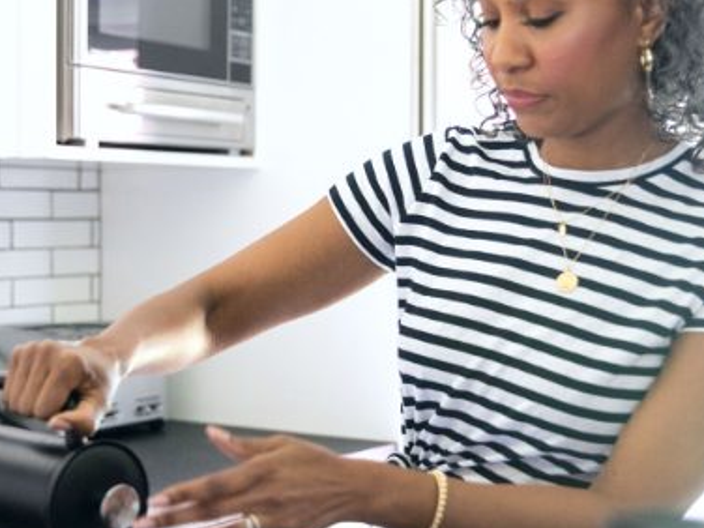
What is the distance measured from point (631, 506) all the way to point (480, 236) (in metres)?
0.37

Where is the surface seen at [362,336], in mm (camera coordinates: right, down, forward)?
(22, 159, 3267)

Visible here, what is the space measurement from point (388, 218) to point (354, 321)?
1611 millimetres

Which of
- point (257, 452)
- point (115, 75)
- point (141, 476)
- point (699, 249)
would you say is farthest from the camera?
point (115, 75)

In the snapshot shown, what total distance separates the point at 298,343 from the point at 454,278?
1.75 m

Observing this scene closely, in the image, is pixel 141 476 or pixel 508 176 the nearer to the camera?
pixel 141 476

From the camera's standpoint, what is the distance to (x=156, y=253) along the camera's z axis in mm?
3522

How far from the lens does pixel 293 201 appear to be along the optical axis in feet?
11.0

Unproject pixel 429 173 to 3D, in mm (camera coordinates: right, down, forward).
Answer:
(87, -103, 1678)

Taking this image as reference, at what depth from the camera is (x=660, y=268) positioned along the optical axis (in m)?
1.54

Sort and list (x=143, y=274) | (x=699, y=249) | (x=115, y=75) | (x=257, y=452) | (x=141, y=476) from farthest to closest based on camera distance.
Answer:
(x=143, y=274), (x=115, y=75), (x=699, y=249), (x=257, y=452), (x=141, y=476)

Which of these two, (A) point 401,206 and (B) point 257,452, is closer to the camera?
(B) point 257,452

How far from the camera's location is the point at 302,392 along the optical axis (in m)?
3.35

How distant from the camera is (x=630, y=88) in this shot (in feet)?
5.19

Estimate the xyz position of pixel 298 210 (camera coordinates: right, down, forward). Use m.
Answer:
(-0.12, -0.12, 3.29)

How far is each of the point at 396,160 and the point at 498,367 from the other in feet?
0.92

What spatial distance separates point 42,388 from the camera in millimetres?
1190

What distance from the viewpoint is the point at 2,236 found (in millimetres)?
3304

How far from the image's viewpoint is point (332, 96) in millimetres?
3331

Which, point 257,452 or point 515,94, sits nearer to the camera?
point 257,452

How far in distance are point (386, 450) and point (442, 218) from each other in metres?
1.62

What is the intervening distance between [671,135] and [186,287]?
551mm

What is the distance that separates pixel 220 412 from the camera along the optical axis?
349 centimetres
